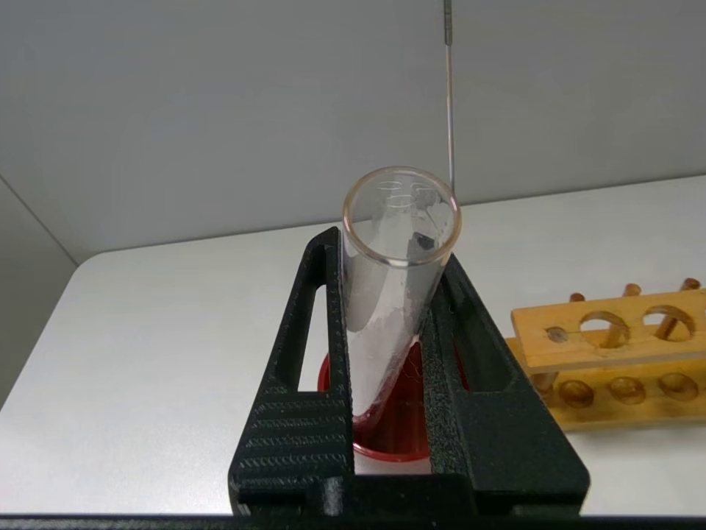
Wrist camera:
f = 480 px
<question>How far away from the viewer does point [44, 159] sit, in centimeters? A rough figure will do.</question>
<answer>I'd estimate 41 cm.</answer>
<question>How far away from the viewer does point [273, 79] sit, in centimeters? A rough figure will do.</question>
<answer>I'd estimate 35 cm.</answer>
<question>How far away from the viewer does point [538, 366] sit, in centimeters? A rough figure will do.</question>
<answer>I'd estimate 23 cm.</answer>
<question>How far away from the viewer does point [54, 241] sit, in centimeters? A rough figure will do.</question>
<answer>I'd estimate 48 cm.</answer>
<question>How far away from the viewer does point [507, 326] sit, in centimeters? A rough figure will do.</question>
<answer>I'd estimate 35 cm.</answer>
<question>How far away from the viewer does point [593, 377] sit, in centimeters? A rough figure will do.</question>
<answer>I'd estimate 30 cm.</answer>
